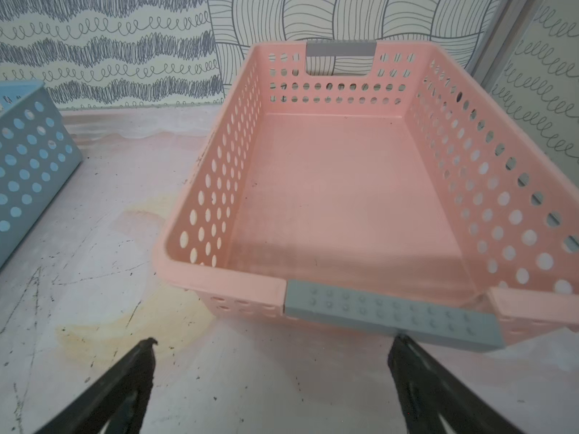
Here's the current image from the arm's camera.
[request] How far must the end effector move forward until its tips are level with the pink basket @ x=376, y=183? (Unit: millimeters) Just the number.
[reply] 172
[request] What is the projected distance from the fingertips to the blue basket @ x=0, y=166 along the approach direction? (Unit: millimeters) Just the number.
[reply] 129
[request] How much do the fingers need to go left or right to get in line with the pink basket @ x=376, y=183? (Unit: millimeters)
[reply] 106 right
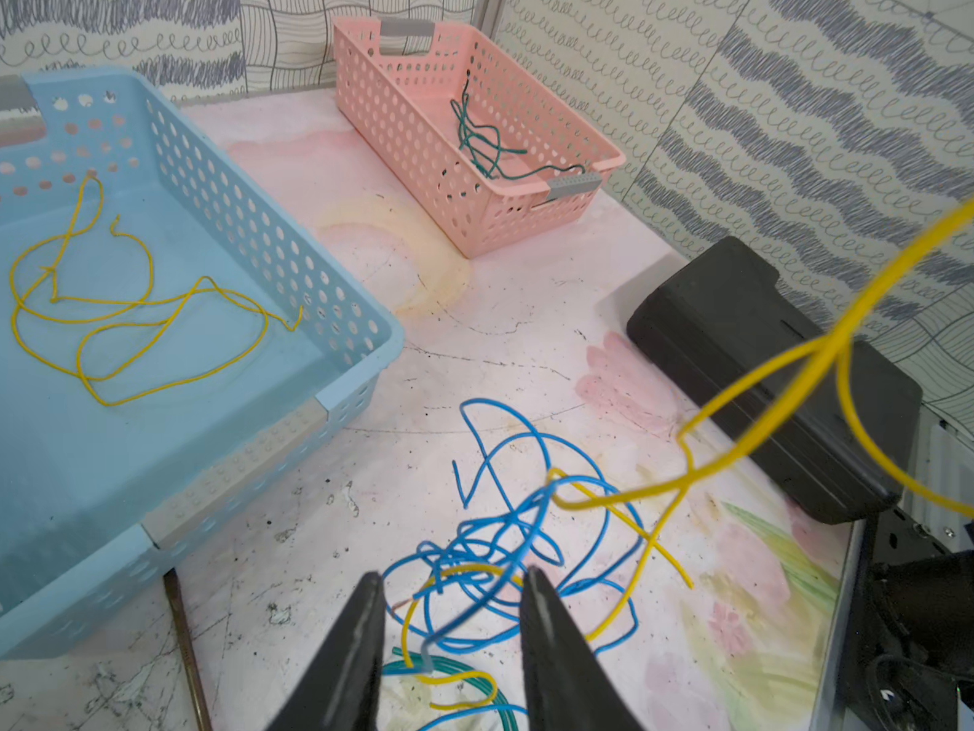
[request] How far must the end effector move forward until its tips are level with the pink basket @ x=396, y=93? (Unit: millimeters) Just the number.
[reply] 402
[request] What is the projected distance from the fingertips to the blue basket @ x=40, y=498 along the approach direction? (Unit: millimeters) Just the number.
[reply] 98
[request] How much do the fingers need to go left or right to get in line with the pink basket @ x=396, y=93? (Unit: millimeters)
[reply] 53 left
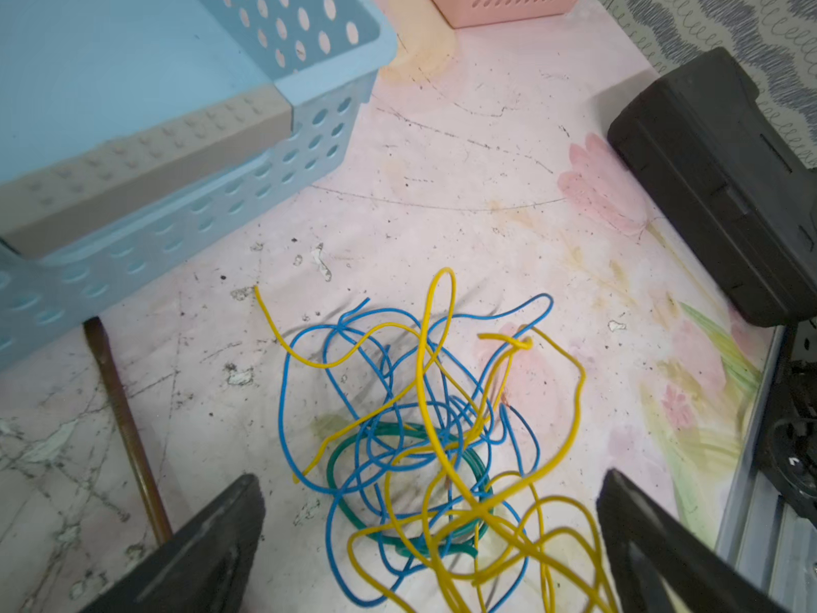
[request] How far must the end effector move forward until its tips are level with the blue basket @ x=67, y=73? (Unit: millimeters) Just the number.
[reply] 135
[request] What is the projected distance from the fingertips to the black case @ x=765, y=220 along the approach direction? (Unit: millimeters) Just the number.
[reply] 214
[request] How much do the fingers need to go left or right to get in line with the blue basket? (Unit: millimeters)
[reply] 178 left
